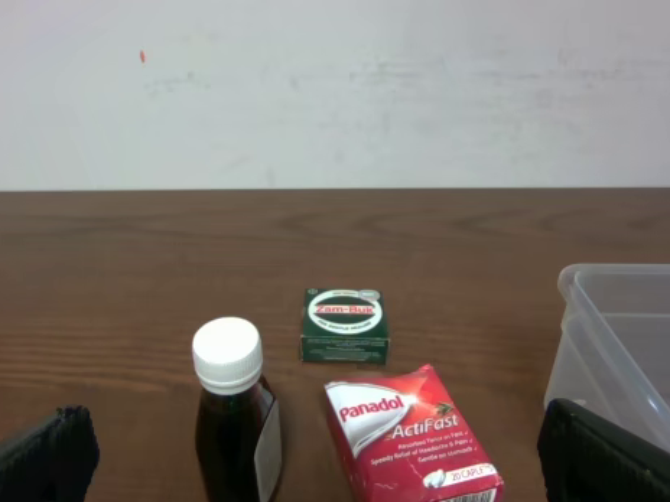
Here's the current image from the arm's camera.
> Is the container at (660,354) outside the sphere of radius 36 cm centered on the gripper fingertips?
Nope
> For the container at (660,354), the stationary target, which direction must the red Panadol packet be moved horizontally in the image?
Right
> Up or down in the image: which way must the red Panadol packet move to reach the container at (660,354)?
Up
